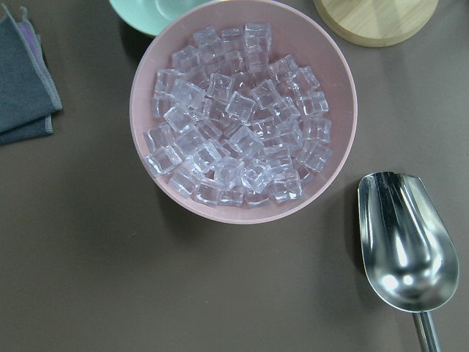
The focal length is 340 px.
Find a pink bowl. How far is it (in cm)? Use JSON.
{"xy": [298, 36], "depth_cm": 32.0}
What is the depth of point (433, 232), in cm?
35.9
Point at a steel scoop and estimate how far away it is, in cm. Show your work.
Pixel: (411, 263)
Opposite edges: (366, 275), (453, 246)
Apparent size = sqrt((453 - 366)^2 + (275 - 246)^2) = 92 px
Physical size: about 9.8 cm
Depth = focal length * physical size / apparent size = 340 * 9.8 / 92 = 36.2 cm
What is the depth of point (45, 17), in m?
0.396
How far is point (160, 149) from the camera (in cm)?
30.9
